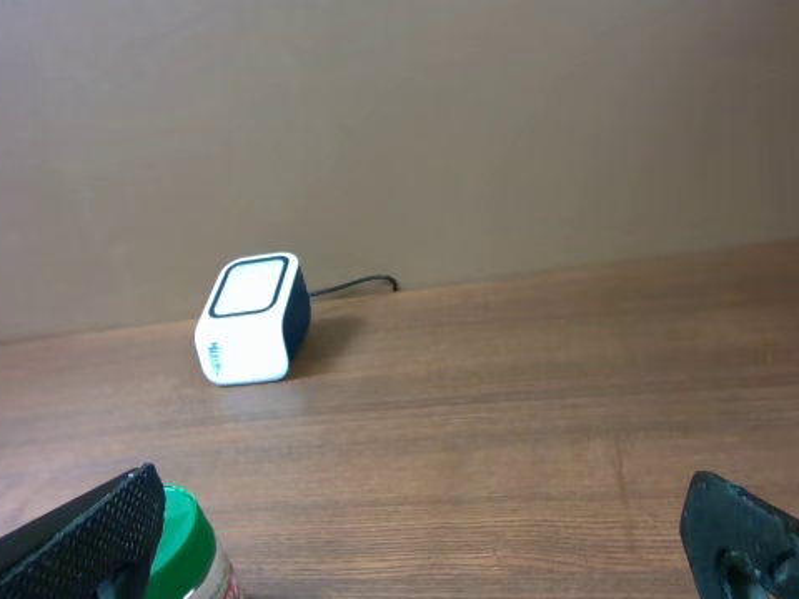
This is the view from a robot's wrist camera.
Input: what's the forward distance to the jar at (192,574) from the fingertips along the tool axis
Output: 8.7 centimetres
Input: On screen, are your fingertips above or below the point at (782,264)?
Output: below
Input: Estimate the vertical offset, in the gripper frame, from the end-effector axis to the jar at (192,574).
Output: 13.2 centimetres down
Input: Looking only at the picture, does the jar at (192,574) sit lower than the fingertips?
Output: yes
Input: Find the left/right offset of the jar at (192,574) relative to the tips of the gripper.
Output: 9.9 centimetres left
